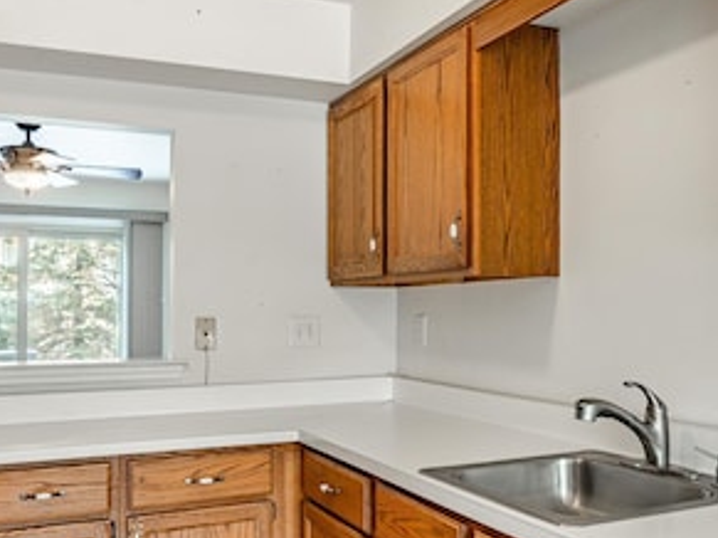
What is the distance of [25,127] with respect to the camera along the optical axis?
3.25 metres

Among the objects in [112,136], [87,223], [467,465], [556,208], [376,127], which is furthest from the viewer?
[87,223]

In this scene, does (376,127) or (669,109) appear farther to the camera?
(376,127)

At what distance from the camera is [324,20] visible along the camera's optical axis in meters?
3.05

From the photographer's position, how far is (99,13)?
9.17 ft

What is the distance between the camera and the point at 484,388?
2755 mm

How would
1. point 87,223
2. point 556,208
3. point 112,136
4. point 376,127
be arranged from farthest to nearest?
point 87,223, point 112,136, point 376,127, point 556,208

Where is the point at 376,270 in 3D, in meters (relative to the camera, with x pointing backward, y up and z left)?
(-2.92, -0.01, -0.06)

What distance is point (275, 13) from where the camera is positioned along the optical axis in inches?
118

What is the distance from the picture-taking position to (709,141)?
1.86 meters

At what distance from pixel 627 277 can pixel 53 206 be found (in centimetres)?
351

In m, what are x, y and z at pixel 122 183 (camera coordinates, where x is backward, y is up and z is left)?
(-3.96, 0.36, 1.00)

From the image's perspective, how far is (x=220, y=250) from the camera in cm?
322

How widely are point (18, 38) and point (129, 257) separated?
1.59 meters

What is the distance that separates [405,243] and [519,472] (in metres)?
0.92

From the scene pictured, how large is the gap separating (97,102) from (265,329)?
0.95 meters

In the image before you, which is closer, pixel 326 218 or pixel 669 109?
pixel 669 109

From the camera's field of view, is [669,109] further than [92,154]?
No

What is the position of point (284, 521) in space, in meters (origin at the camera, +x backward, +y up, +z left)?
(-2.65, -0.77, 0.22)

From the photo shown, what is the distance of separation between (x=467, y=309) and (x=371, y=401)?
0.67m

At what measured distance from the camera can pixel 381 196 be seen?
9.45 feet

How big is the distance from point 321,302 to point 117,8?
3.96 feet

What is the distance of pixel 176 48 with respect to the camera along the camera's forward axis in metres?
2.88
